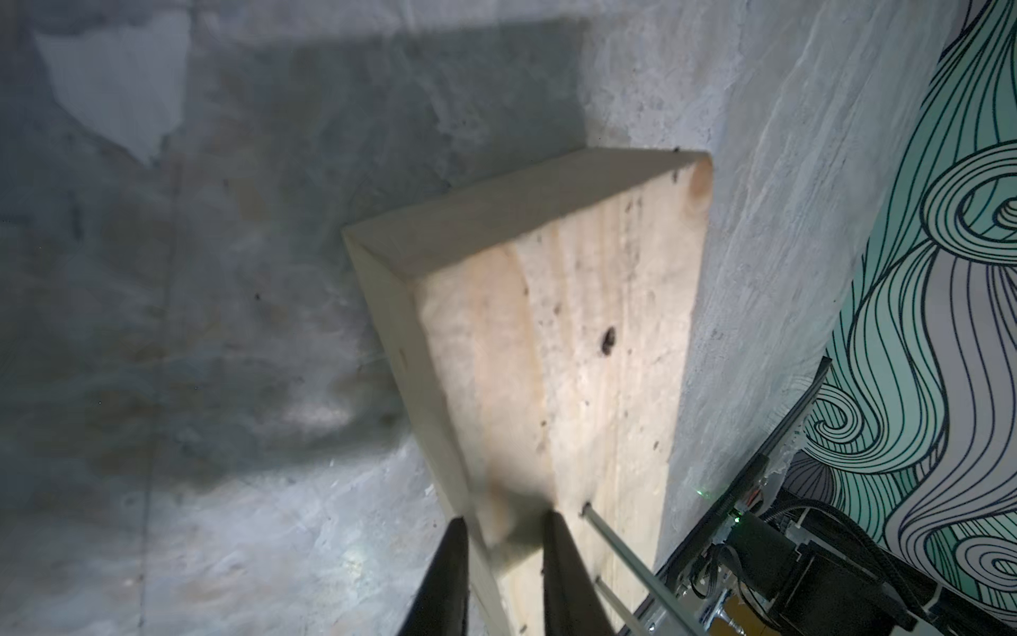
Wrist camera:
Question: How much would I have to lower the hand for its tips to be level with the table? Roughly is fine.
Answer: I'd estimate 2 centimeters.

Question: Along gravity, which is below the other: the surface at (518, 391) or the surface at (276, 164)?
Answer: It's the surface at (276, 164).

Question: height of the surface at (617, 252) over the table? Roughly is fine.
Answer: Its height is 3 centimeters.

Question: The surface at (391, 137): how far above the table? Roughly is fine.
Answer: It's 0 centimeters up.

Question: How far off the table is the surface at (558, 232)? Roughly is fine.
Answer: Its height is 3 centimeters.

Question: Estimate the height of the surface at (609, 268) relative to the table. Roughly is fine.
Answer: Its height is 3 centimeters.

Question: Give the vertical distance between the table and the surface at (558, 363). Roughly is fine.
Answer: It's 3 centimeters up.

